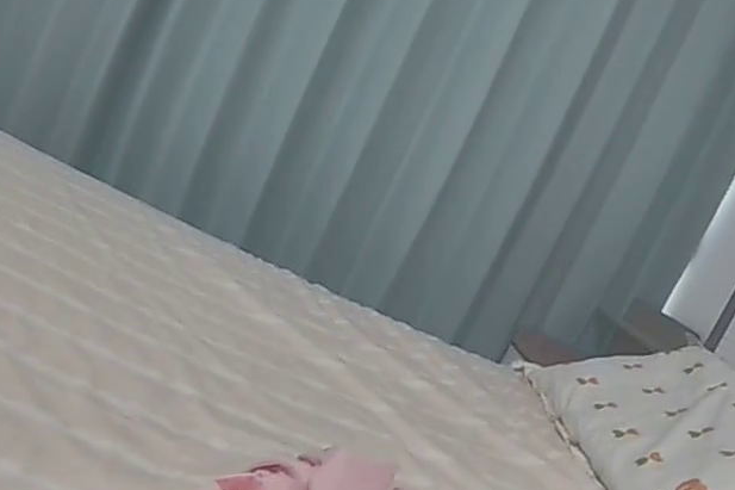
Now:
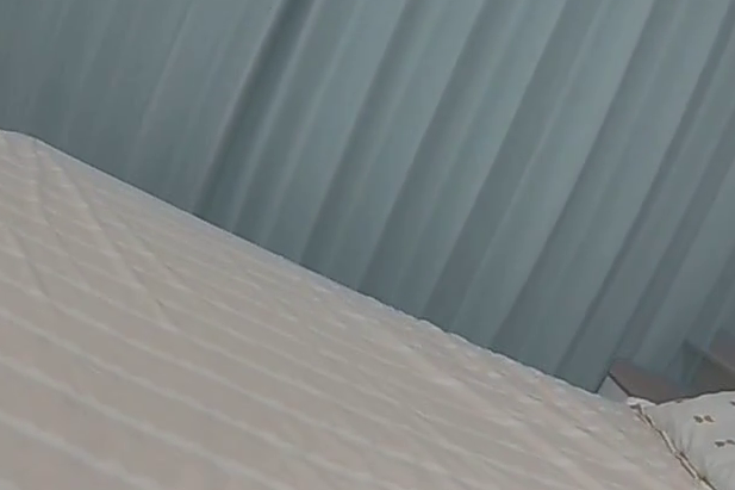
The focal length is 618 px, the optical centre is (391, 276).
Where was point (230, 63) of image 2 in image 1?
[116, 14]
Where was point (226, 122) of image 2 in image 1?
[108, 72]
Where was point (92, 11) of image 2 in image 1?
out of view
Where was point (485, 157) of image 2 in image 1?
[372, 109]
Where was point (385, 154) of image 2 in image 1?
[267, 105]
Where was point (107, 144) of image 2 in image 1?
out of view
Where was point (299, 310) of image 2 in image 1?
[121, 242]
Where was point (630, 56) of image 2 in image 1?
[529, 4]
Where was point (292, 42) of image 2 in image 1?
out of view
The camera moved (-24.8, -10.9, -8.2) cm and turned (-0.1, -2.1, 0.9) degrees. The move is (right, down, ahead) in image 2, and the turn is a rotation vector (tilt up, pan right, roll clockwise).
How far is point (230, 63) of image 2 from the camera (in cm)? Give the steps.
Match in image 1: (116, 14)
Lens distortion: too large to triangulate
Depth by eye ≈ 157.4 cm
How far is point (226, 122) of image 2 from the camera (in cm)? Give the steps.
Match in image 1: (108, 72)
Lens distortion: too large to triangulate
Depth by eye ≈ 156.9 cm
